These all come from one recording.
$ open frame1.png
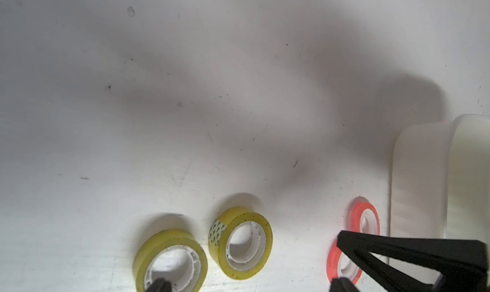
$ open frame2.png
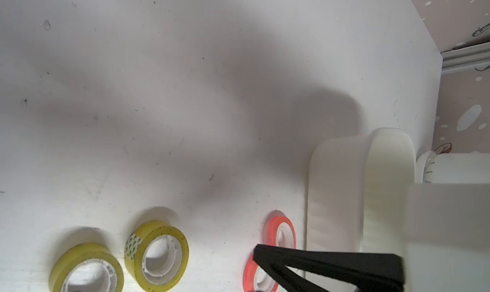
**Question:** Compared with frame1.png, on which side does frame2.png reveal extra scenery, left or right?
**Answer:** Right

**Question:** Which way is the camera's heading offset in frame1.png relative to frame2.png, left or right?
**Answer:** Left

